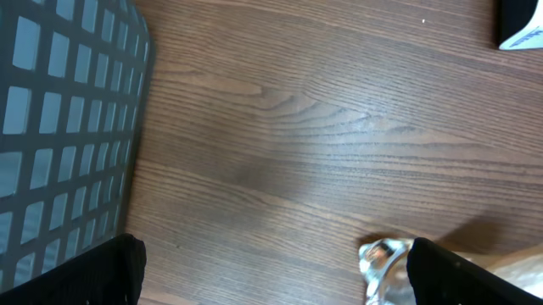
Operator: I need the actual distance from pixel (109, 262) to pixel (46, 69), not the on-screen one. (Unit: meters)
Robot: I get 0.151 m.
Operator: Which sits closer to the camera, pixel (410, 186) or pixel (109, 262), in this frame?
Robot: Going with pixel (109, 262).
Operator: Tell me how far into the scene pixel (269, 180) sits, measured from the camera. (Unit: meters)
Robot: The depth is 0.337 m.
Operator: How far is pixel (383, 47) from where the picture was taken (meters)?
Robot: The depth is 0.319 m.
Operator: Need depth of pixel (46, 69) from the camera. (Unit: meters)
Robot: Approximately 0.166 m.
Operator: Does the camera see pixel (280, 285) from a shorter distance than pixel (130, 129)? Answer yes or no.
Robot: no
